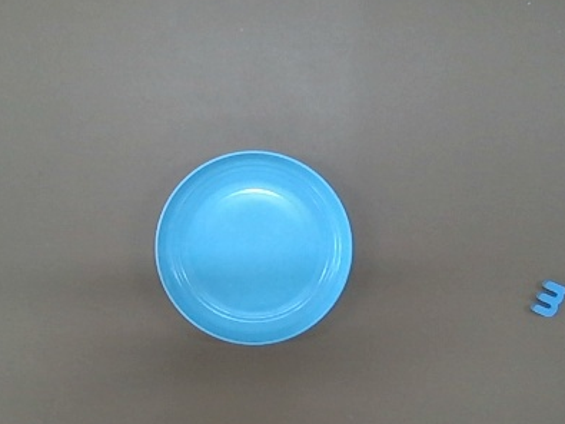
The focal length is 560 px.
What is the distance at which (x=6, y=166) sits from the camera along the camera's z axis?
557mm

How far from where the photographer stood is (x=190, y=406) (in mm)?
592

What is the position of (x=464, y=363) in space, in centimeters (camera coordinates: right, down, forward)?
(19.6, 16.4, 60.4)

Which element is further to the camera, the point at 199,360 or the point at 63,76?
the point at 199,360

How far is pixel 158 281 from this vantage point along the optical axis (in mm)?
578

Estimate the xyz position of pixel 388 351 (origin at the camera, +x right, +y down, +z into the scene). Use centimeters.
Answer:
(11.3, 15.1, 59.8)

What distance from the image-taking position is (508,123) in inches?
22.90

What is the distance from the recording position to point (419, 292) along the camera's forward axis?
0.594 m

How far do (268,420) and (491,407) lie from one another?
9.66 inches

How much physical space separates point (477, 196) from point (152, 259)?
34.4 cm

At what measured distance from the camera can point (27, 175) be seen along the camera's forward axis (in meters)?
0.559

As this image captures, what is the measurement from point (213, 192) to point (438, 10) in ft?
0.939

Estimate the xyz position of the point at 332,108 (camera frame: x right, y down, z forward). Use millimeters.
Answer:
(50, -104, 570)

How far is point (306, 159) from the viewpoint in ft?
1.882

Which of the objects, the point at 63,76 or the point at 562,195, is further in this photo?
the point at 562,195

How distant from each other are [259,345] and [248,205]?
0.498 feet

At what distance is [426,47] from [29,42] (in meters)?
0.398

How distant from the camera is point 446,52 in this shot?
57.1cm

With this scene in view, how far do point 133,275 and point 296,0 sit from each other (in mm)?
324

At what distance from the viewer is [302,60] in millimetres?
564
